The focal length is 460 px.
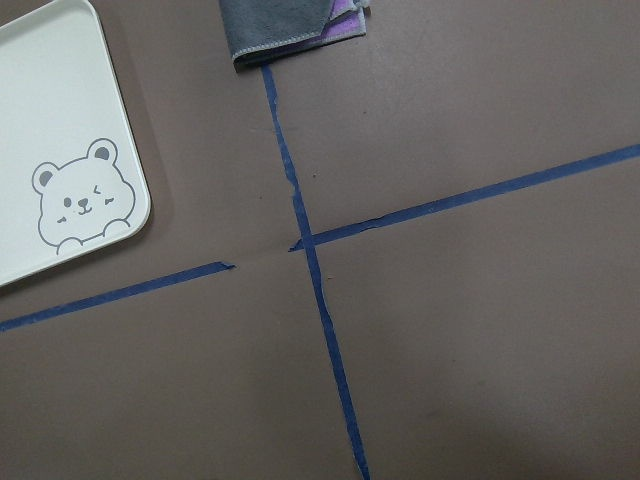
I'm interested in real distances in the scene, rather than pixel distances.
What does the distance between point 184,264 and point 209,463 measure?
0.609 feet

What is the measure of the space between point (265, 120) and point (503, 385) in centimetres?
31.7

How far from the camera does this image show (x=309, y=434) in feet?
1.348

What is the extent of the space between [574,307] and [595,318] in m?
0.018

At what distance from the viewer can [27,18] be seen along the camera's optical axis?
494 millimetres

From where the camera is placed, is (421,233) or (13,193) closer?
(421,233)

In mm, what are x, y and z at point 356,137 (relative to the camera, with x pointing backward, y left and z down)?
(-425, -32, -93)

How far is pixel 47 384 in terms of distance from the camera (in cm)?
46.2

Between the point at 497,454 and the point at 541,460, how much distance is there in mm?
34

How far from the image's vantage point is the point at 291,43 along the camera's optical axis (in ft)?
1.431

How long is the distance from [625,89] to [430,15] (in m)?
0.178

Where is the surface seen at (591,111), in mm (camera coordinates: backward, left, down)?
(-390, -228, -107)

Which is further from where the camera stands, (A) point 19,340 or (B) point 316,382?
(A) point 19,340

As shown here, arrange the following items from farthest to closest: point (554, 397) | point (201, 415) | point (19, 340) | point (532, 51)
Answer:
point (19, 340), point (201, 415), point (532, 51), point (554, 397)

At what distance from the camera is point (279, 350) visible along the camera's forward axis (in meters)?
0.422

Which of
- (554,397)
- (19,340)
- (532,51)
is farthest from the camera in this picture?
(19,340)

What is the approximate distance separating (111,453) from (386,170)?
375mm

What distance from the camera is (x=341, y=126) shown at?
0.428m

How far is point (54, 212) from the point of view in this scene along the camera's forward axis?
47.5cm

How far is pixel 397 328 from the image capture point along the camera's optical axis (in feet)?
1.326

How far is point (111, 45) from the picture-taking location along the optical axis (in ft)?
1.572

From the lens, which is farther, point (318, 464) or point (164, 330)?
point (164, 330)

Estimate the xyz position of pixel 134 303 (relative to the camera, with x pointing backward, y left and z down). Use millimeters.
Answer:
(-452, 182, 64)
